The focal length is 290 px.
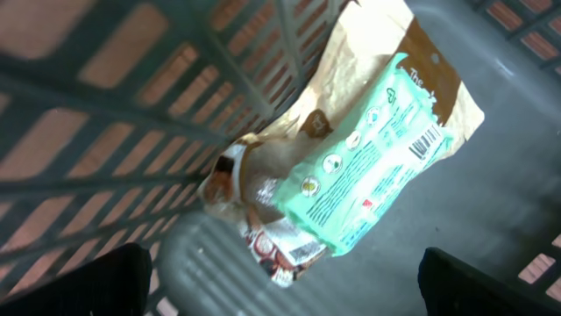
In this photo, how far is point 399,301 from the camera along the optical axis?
0.251m

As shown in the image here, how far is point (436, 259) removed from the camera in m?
0.085

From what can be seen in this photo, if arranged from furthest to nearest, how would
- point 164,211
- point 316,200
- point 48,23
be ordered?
point 164,211
point 316,200
point 48,23

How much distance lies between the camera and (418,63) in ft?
0.646

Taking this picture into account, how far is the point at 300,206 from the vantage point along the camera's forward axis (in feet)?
0.564

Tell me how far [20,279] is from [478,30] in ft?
1.116

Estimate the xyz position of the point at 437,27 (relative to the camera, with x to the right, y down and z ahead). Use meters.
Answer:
(0.134, -0.113, 0.243)

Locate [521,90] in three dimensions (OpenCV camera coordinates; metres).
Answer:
(0.203, -0.058, 0.239)

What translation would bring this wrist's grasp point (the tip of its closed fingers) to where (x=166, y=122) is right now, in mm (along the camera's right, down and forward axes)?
(-49, -49, 28)

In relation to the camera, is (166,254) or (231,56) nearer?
(231,56)

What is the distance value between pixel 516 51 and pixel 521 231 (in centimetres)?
14.9

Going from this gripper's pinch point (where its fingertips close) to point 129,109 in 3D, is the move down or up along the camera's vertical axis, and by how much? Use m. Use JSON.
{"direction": "up", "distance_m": 0.051}

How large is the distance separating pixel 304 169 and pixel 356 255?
4.83 inches

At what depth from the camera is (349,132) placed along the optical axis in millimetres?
170

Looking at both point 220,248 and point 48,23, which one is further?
point 220,248

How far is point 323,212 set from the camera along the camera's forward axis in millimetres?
178

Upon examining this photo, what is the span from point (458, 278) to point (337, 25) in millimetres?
167

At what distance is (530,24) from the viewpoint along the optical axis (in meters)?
0.206

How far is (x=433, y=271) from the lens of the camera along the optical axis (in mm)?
87

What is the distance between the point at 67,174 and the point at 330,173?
12.6 centimetres

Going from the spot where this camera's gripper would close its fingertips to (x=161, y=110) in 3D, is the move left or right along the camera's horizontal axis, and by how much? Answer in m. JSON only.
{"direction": "left", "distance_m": 0.047}

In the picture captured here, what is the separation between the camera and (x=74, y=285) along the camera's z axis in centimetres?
6.5

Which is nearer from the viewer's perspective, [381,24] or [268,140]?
[381,24]

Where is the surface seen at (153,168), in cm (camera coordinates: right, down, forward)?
(-6.5, 0.5, 14.4)

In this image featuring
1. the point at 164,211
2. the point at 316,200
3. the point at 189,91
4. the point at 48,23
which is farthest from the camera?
the point at 164,211

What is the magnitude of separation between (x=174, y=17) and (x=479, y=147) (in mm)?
258

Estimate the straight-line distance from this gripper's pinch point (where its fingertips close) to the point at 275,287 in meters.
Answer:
0.183
